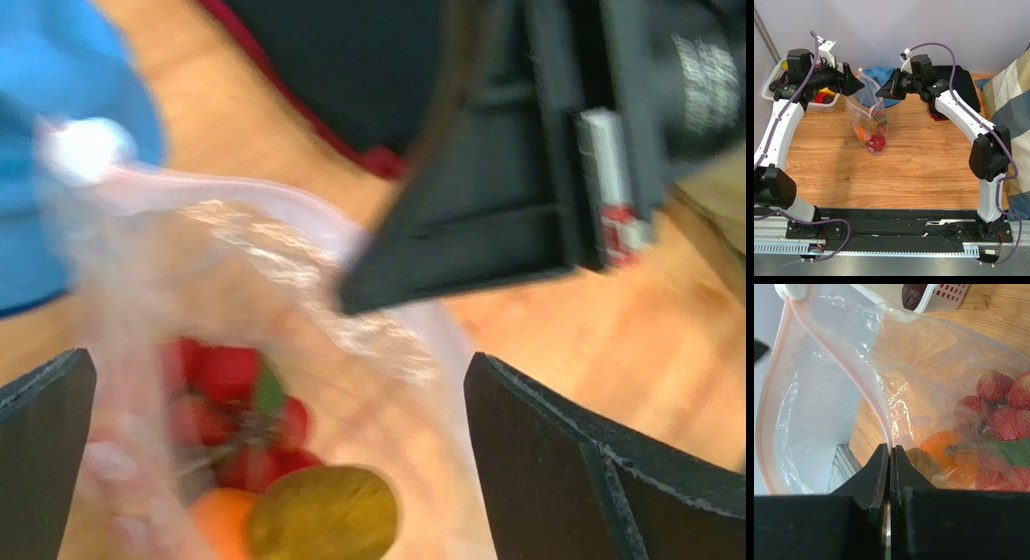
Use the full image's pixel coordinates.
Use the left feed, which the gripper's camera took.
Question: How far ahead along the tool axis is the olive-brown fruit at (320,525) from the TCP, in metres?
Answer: roughly 0.019 metres

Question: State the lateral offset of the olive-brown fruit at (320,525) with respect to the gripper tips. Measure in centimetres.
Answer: 1.6 centimetres right

